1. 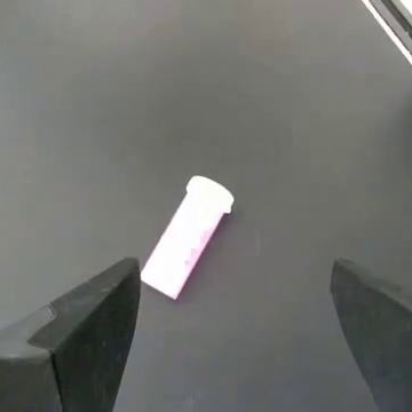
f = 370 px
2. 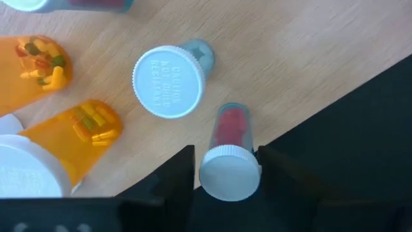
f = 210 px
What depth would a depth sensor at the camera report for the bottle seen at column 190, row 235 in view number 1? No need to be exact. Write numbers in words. Nineteen centimetres
